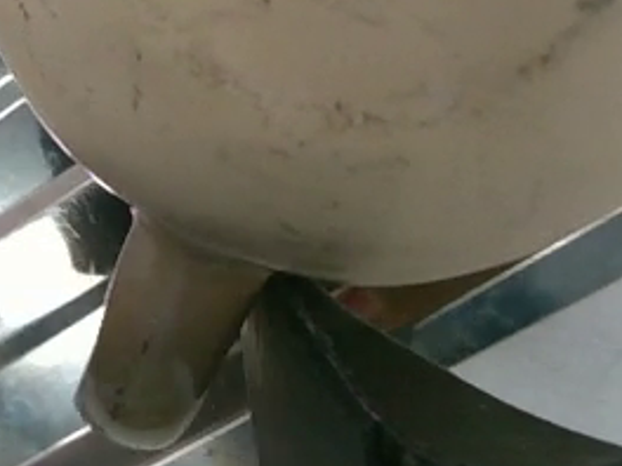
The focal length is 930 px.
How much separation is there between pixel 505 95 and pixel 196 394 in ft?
0.24

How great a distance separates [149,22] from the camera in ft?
0.35

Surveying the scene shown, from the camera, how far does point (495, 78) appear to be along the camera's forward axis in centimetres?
10.8

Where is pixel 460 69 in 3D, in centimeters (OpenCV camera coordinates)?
(1.6, -1.9, 10.8)

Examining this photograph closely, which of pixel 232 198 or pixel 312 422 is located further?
pixel 232 198

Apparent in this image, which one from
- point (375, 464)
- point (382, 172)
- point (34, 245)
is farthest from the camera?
point (34, 245)

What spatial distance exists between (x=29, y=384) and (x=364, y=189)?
10.7 cm

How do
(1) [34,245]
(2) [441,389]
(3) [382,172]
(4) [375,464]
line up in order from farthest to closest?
(1) [34,245] > (3) [382,172] > (2) [441,389] > (4) [375,464]

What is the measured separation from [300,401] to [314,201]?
1.15 inches

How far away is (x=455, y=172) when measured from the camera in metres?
0.11

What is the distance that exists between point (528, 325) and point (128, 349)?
7.8 centimetres

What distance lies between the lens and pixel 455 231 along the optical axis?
0.387ft

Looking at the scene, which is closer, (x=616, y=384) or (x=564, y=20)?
(x=564, y=20)

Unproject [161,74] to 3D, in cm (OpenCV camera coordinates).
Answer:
(-1.8, -1.9, 11.0)

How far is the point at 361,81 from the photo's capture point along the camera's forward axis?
109 millimetres

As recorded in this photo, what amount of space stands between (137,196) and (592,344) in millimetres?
102

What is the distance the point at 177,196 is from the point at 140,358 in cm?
3.8

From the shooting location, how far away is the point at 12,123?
176mm

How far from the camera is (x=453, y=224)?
0.12 metres

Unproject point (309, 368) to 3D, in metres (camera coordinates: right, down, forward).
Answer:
(0.000, 0.013, 0.095)

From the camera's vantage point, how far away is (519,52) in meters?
0.11

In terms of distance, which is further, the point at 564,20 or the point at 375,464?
the point at 564,20

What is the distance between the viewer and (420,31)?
0.351 ft
